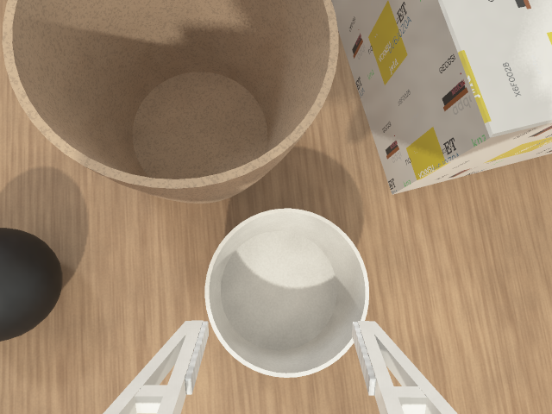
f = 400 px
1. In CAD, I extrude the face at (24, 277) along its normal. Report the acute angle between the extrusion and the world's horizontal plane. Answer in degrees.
Approximately 40°
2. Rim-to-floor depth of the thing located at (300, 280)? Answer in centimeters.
Approximately 3.2 cm
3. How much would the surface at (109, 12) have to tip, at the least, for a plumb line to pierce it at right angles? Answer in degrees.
Approximately 82°
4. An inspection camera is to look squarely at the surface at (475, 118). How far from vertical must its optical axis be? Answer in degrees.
Approximately 90°
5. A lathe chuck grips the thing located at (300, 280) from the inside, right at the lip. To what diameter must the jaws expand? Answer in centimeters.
Approximately 5.9 cm
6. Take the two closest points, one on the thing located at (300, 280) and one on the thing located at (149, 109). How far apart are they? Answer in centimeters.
Approximately 1.0 cm
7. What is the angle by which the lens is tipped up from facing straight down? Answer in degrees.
Approximately 12°
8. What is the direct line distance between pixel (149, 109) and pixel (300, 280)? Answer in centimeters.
Approximately 10.5 cm
